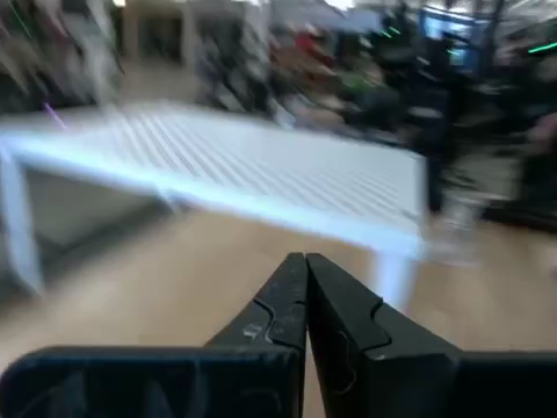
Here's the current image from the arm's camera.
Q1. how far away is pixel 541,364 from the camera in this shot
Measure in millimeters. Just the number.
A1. 35

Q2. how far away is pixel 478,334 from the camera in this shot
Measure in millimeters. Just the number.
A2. 399

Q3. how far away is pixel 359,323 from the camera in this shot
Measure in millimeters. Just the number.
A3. 66

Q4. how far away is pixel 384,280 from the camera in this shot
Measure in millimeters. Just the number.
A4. 231

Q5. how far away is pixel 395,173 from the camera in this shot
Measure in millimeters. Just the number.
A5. 340

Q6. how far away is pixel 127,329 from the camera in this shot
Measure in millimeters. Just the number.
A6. 342

